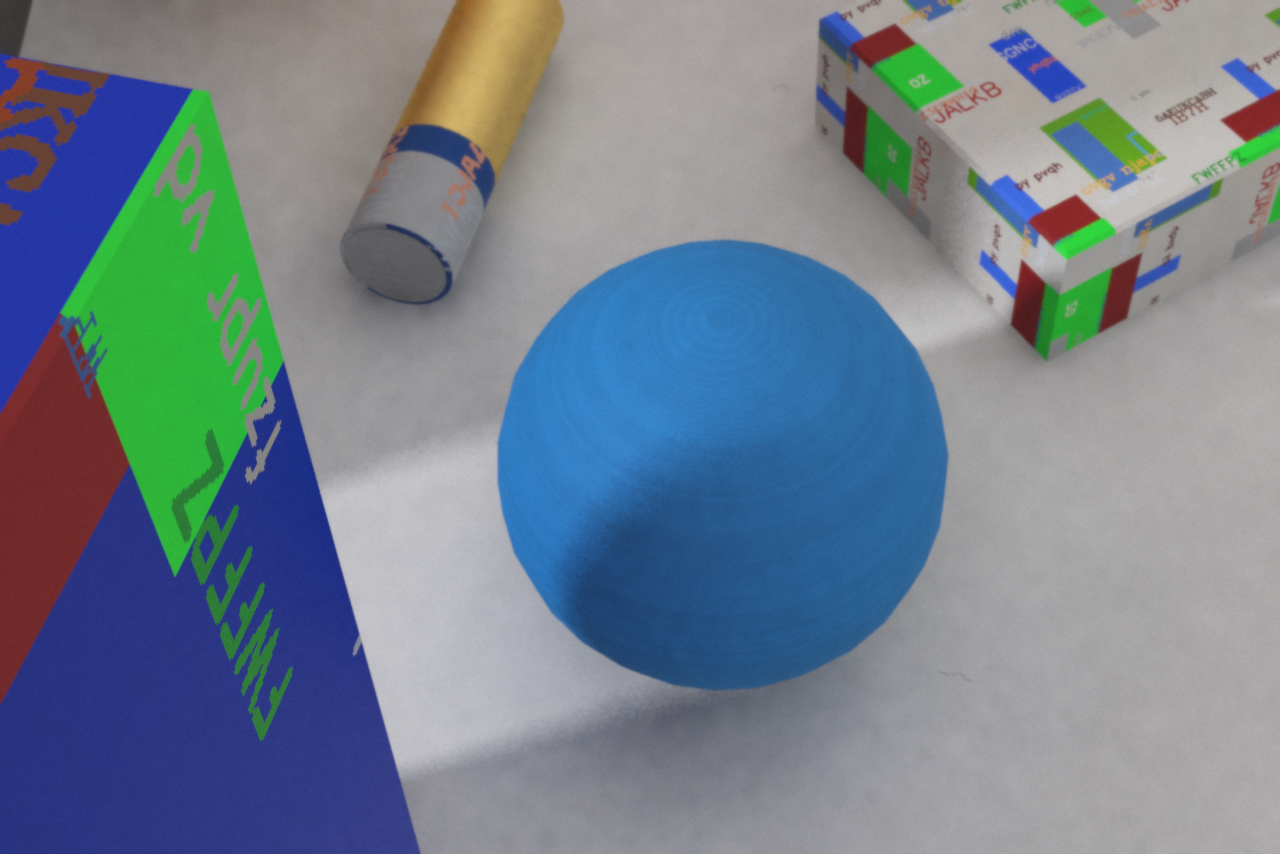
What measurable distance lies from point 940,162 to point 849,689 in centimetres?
9.7

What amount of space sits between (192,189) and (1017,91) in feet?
0.751

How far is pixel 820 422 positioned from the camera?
10.84 inches

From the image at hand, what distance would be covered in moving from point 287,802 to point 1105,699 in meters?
0.154

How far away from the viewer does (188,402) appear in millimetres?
164

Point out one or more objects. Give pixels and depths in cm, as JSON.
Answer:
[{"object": "battery", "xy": [449, 148], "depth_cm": 36.7}]

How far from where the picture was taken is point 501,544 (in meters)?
0.339

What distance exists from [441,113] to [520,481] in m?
0.106

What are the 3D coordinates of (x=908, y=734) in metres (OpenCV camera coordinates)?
(0.041, 0.047, 0.315)

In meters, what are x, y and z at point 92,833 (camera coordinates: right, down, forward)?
(-0.043, 0.032, 0.163)

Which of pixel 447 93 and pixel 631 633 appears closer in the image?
pixel 631 633

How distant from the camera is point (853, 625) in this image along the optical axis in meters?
0.289

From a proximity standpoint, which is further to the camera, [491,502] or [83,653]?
[491,502]

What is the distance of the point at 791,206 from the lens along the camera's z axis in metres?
0.382

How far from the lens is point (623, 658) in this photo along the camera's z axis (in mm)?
294

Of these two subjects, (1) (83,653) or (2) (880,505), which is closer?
(1) (83,653)

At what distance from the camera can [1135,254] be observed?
13.68 inches

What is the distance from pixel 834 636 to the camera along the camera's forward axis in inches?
11.35
